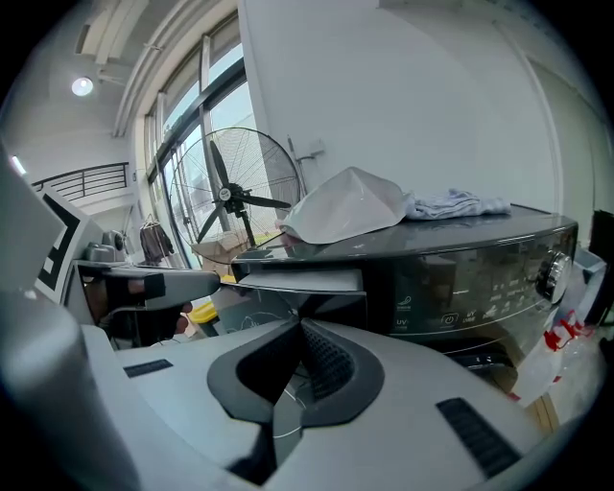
<question>The spot at column 421, row 221 is less than 100 millimetres from camera, true?</question>
<answer>no</answer>
<question>The spot at column 187, row 245 is less than 1000 millimetres from camera, true?</question>
<answer>no</answer>
<question>The spot at column 228, row 220 is less than 2000 millimetres from camera, true?</question>
<answer>yes</answer>
<question>The spot at column 271, row 338 is less than 40 millimetres from camera, true?</question>
<answer>no</answer>
<question>The spot at column 425, row 205 is less than 300 millimetres from camera, true?</question>
<answer>yes</answer>
<question>The spot at column 431, row 295 is less than 54 millimetres from camera, true?</question>
<answer>no</answer>
<question>Is it more than 290 millimetres from the camera to the spot at column 287, row 118?</question>
<answer>yes</answer>
<question>I'd like to know the distance between the spot at column 228, row 220 and the spot at column 431, row 295. (Unit: millimeters)</question>
<answer>1776</answer>
